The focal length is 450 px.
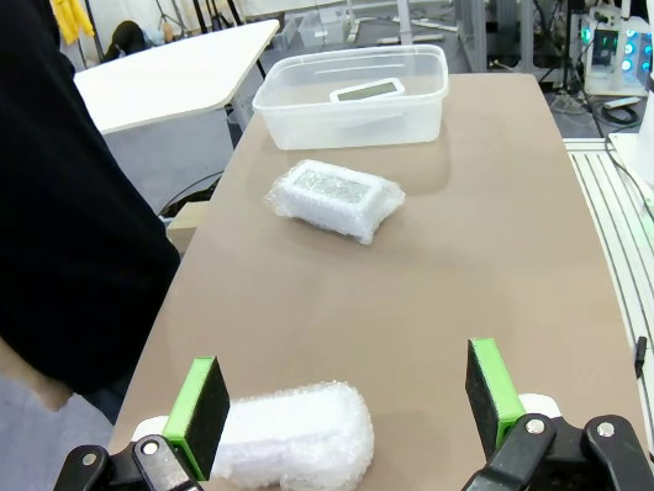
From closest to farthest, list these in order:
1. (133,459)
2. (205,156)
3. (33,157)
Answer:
(133,459)
(33,157)
(205,156)

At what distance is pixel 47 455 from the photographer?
1.413 meters

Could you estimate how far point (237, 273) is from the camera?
0.613 m

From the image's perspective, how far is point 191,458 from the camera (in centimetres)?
10.8

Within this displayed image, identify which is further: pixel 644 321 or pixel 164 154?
pixel 164 154

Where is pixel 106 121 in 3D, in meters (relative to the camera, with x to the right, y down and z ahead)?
(-0.606, -0.336, 1.096)

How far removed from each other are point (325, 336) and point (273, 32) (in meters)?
1.104

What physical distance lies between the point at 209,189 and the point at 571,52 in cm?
220.9

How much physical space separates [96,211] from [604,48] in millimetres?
2656

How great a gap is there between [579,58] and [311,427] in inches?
103.80

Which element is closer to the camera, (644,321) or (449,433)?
(449,433)

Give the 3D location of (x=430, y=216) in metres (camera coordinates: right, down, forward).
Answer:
(0.144, -0.040, 0.616)

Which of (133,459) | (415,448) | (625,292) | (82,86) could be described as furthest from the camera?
(82,86)

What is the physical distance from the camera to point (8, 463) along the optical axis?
139.5 centimetres

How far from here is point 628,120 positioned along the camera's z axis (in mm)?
2115

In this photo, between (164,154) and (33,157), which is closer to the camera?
(33,157)

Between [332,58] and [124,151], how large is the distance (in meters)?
2.540

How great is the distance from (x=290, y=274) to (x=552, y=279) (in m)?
0.336

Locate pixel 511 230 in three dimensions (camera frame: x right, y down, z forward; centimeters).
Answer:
(24.9, -2.0, 57.0)

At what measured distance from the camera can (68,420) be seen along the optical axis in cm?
152.6

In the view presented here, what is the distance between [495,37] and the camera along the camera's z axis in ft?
8.151

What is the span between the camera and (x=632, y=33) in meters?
1.947

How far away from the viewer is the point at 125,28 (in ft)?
12.577
